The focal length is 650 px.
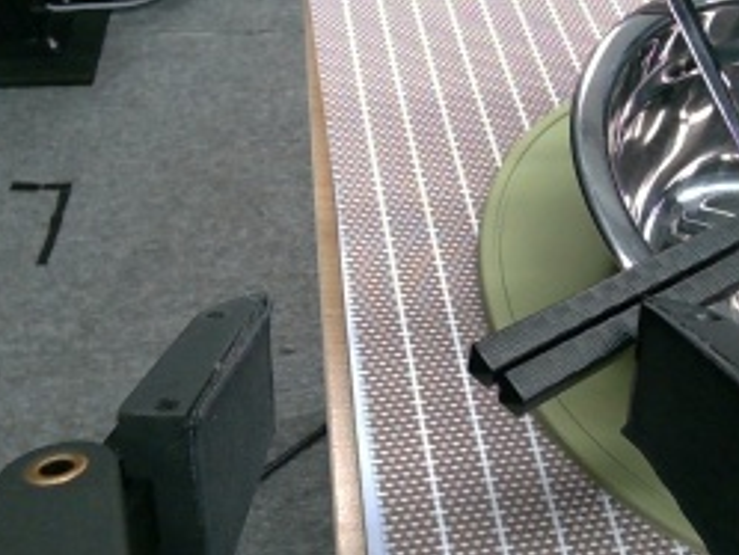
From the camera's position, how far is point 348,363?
164mm

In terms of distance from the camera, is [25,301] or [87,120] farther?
[87,120]

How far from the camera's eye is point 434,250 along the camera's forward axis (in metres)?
0.18

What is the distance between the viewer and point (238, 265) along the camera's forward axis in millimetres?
1003

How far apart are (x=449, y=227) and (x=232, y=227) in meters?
0.90

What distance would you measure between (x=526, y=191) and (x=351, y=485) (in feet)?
0.31

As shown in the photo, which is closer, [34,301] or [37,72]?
[34,301]

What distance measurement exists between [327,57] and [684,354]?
180mm

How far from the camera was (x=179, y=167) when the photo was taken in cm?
111.9

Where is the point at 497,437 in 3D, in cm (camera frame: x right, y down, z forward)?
(3.1, 3.8, 15.1)

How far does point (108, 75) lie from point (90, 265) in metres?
0.44

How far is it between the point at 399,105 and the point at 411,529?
13.5 cm

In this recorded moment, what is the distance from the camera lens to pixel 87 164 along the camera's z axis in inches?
44.27

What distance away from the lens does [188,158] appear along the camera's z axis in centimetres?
113.0

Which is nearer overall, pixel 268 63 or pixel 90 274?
pixel 90 274

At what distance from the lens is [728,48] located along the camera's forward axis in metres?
0.17

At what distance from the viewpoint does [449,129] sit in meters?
0.21

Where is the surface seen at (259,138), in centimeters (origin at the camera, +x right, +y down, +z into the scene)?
(-19.2, -24.5, 115.6)

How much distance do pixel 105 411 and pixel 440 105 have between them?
794 millimetres

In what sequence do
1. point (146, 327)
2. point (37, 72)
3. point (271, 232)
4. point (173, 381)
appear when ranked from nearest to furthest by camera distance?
point (173, 381) < point (146, 327) < point (271, 232) < point (37, 72)

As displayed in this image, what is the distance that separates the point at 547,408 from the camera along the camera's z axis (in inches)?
5.89

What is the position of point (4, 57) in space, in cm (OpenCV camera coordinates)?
(-69.0, -41.5, 126.5)

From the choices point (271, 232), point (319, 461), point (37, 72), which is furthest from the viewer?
point (37, 72)
